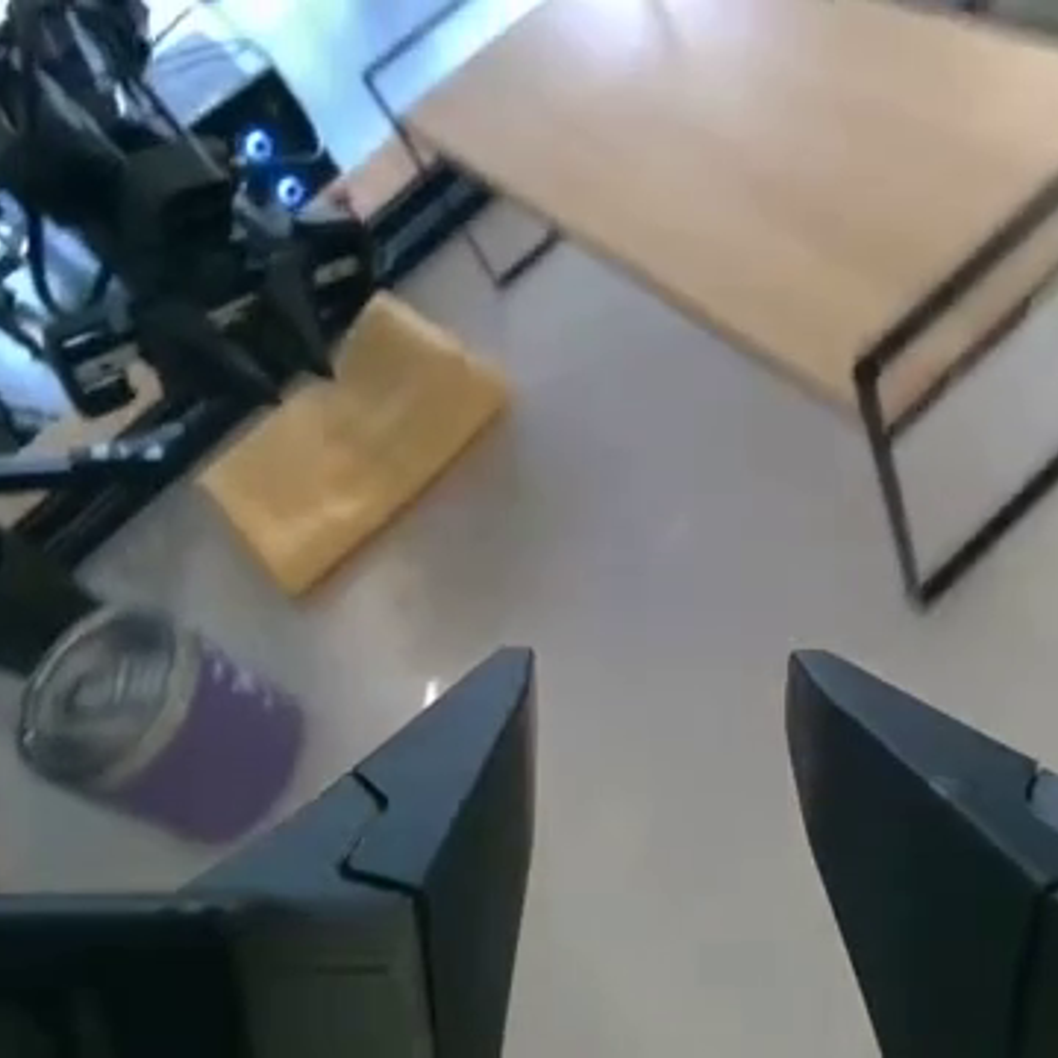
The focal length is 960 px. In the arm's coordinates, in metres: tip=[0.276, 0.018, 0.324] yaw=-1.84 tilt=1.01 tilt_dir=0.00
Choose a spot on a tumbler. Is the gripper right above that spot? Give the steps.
Tumbler: at (142, 730)
Where the gripper would land: (965, 1034)
Offset right in the image: about -0.344 m
Offset up in the image: about 0.133 m
Image right, in the arm's axes = (cos(yaw), sin(yaw)) = (cos(-1.84), sin(-1.84)) = (-0.266, -0.964)
Image up, in the arm's axes = (-sin(yaw), cos(yaw)) = (0.964, -0.266)
Move = offset right * image right + offset up * image up = -0.344 * (-0.266, -0.964) + 0.133 * (0.964, -0.266) = (0.220, 0.296) m
Goal = tip + move = (0.276, 0.018) + (0.220, 0.296) = (0.496, 0.314) m
Length of the move = sqrt(0.220^2 + 0.296^2) = 0.369 m
Lined up (within 0.02 m)? 0.369 >= 0.02, so no
